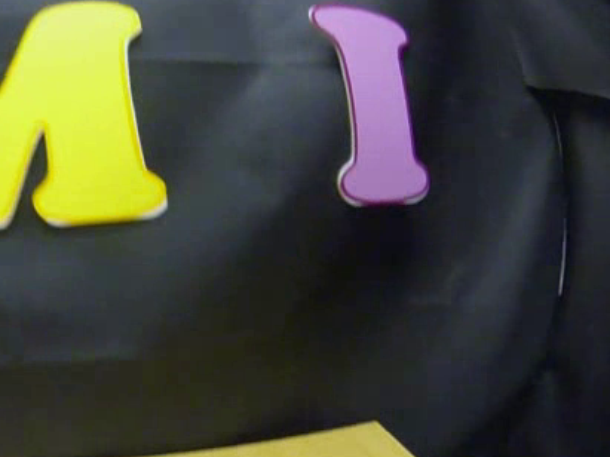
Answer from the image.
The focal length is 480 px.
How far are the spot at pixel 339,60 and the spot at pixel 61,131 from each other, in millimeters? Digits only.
359
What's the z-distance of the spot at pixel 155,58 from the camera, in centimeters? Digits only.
47.9
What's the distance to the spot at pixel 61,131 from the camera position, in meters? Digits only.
0.428
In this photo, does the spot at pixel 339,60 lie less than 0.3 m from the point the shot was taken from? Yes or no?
No.
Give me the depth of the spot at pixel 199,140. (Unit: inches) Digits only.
19.5
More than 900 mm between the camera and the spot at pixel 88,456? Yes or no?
No.
